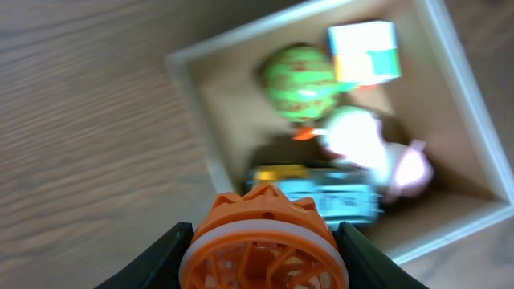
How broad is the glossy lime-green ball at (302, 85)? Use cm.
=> Approx. 6.0 centimeters.
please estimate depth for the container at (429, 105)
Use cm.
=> Approx. 21.5 centimeters.
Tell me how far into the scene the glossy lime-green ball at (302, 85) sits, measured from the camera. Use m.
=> Approx. 0.219 meters.
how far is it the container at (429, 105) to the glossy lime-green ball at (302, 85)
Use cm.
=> Approx. 10.7 centimeters.
